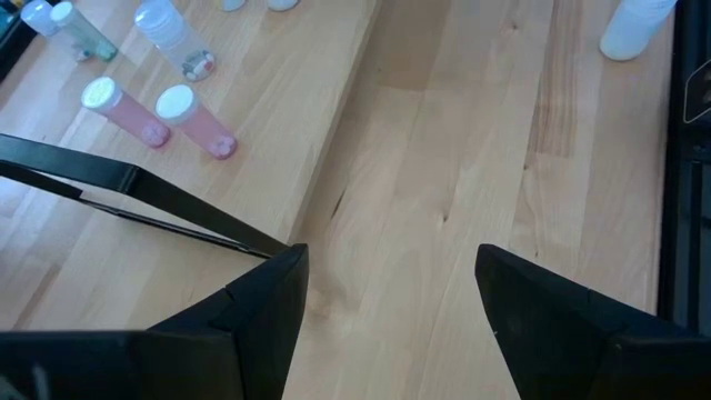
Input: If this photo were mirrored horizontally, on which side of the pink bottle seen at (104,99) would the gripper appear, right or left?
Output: left
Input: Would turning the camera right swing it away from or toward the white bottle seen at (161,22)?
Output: away from
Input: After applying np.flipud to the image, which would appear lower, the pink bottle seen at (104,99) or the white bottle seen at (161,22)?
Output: the white bottle
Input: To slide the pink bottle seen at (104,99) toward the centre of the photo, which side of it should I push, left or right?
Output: left
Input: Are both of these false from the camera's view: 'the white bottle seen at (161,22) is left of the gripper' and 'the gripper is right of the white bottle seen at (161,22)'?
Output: no
